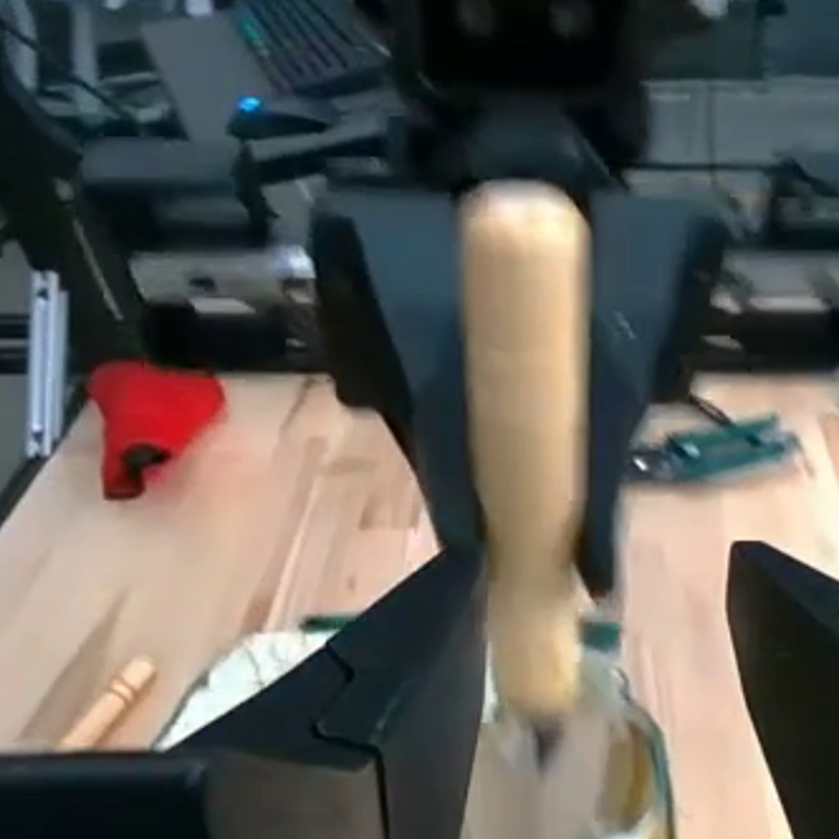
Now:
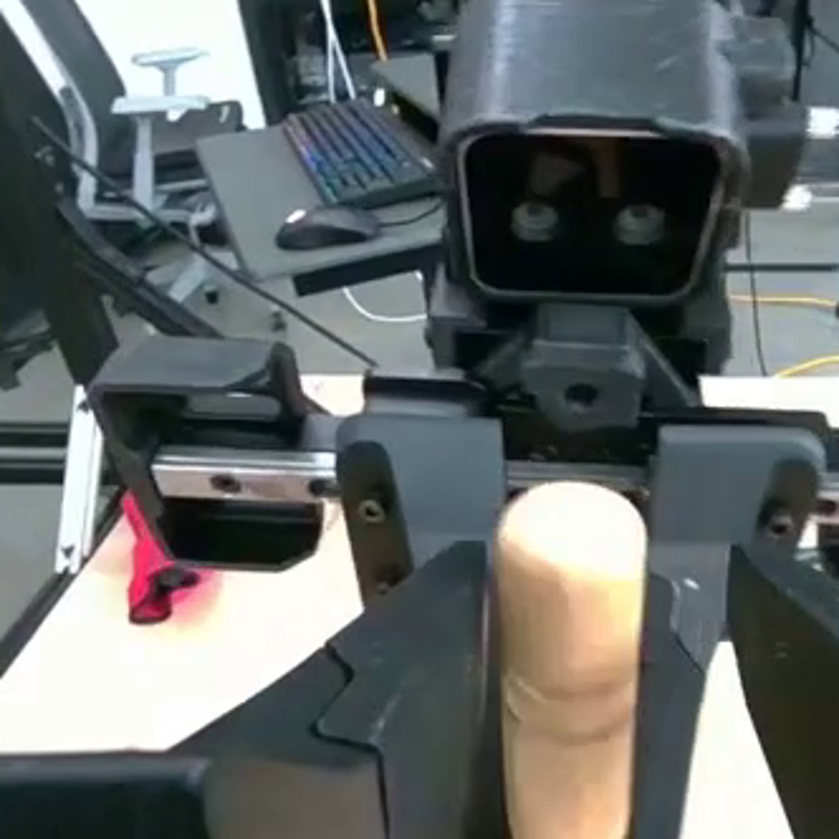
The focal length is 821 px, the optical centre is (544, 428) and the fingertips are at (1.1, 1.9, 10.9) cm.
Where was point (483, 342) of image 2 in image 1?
[433, 142]
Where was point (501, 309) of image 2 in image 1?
[448, 113]
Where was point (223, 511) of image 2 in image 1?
[196, 330]
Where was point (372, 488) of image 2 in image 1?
[344, 270]
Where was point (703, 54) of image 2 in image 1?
out of view
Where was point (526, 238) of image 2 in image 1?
[469, 31]
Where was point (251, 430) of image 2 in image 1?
[220, 241]
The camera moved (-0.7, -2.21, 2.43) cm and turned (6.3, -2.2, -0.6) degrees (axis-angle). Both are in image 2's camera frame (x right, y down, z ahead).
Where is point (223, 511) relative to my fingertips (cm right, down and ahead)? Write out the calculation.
Same point in image 1: (196, 330)
Lens distortion: small
With the camera's turn undone = (196, 330) rotated by (-6.3, 2.2, 0.6) degrees = (236, 418)
Parallax in y = 418 − 511 = -93 px
Pixels from centre = 418 − 428 = -10 px
Depth = (focal length × move down − pixels from centre × move ahead) / parallax = (821 × (-2.21) − (-10) × 2.43) / (-93) = (-1814.41 − (-24.3)) / (-93) = -1790.11 / (-93) = 19.2 cm
Right of the camera = (x − centre x) × depth / focal length = (223 − 544) × 19.2 / 821 = -7.5 cm
Down from the camera = (y − centre y) × depth / focal length = (511 − 428) × 19.2 / 821 = 1.9 cm
From the fingertips = (right, down, depth) − fingertips = (-7.5, 1.9, 19.2) − (1.1, 1.9, 10.9) = (-8.6, 0.0, 8.3) cm
If I closed now, would that point be between the fingertips? no
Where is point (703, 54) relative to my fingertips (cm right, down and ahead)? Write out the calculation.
Same point in image 1: out of view, so can't triangulate
Estimated depth ≈ 13.3 cm
Right of the camera = (x − centre x) × depth / focal length = (703 − 544) × 13.3 / 821 = 2.6 cm
Down from the camera = (y − centre y) × depth / focal length = (54 − 428) × 13.3 / 821 = -6.1 cm
From the fingertips = (right, down, depth) − fingertips = (2.6, -6.1, 13.3) − (1.1, 1.9, 10.9) = (1.5, -8.0, 2.4) cm
If I closed now, would that point be between the fingertips? no
